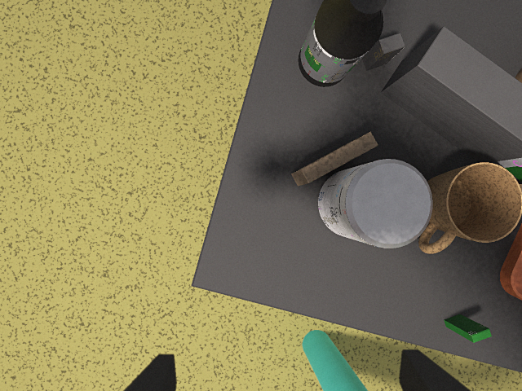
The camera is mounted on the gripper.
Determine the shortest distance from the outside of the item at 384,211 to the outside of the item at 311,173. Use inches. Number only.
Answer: 0.3
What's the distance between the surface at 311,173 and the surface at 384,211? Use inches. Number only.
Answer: 3.1
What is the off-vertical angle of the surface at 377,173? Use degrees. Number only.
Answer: 90
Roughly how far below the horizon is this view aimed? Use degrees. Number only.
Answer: 86
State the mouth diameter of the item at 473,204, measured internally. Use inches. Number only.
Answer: 2.8
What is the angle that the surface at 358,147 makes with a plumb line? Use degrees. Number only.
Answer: 90
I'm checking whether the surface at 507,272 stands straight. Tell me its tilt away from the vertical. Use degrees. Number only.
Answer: 1
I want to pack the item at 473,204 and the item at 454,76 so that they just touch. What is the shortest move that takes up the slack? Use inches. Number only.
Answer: 0.9
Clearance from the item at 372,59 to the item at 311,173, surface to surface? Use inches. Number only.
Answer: 3.1
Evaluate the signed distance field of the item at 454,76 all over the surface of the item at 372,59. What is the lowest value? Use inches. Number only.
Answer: 0.5
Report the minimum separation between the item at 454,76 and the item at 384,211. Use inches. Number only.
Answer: 3.3
